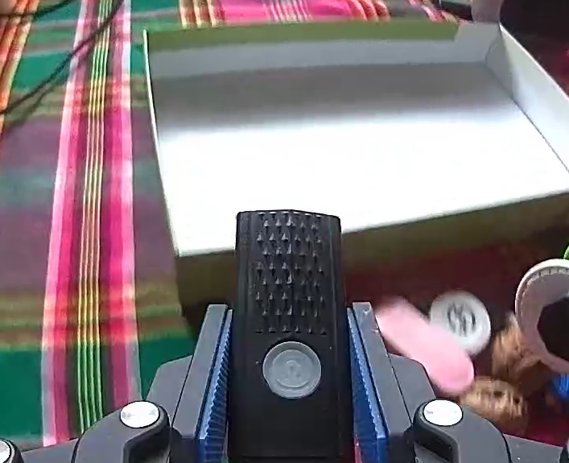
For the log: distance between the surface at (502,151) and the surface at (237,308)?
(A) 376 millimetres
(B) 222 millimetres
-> B
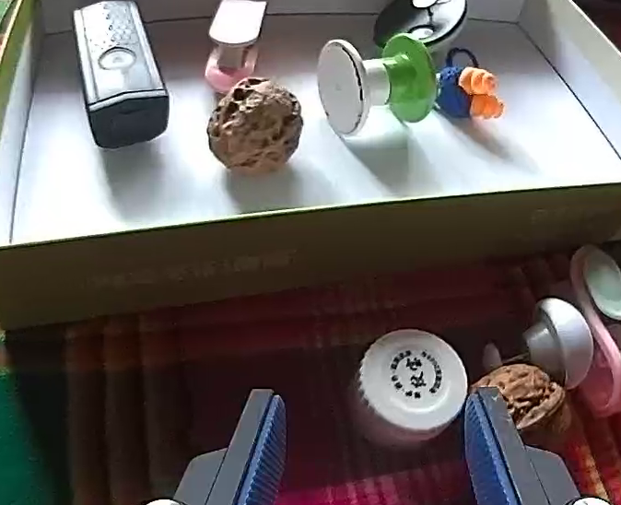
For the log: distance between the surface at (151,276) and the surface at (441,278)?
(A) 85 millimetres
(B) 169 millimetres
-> A
